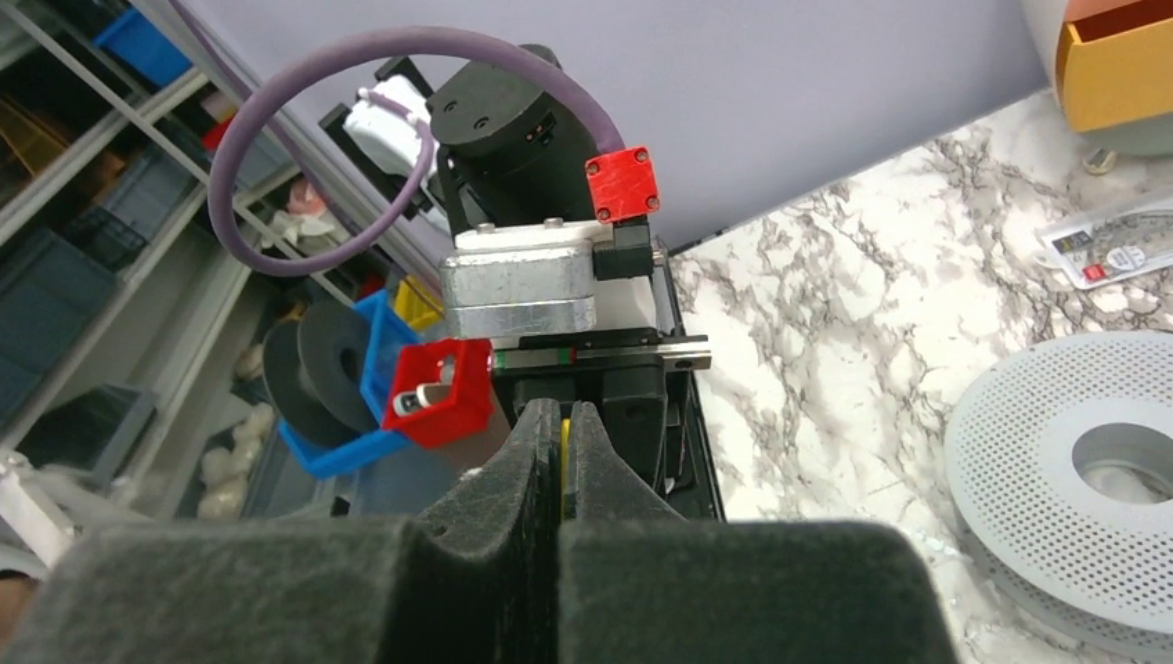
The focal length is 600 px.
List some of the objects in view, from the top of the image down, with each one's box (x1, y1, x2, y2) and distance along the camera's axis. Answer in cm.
1. metal shelving rack: [0, 0, 300, 519]; 193.5 cm
2. blue plastic bin: [94, 8, 192, 87]; 188.4 cm
3. small round metal part: [1083, 148, 1118, 176]; 55.7 cm
4. clear plastic packet: [1036, 190, 1173, 289]; 51.3 cm
5. blue plastic bin: [278, 290, 419, 480]; 87.0 cm
6. white perforated plastic spool: [945, 332, 1173, 660]; 35.1 cm
7. small round metal part: [415, 383, 452, 407]; 74.8 cm
8. small round metal part: [391, 390, 425, 418]; 75.5 cm

